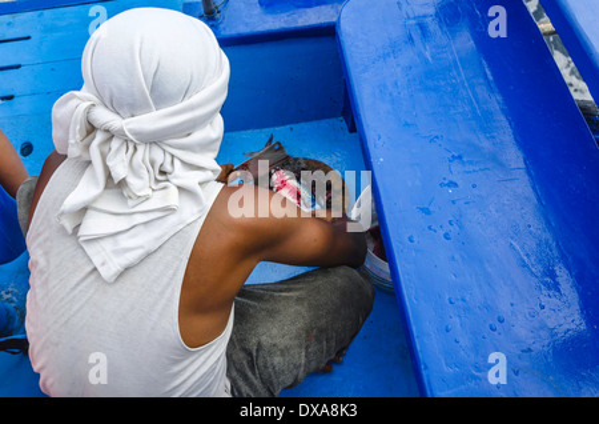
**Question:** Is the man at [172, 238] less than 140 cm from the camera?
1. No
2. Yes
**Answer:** 2.

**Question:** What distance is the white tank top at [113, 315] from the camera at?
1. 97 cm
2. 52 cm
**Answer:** 1.

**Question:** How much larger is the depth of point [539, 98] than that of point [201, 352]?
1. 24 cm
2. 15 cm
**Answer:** 1.

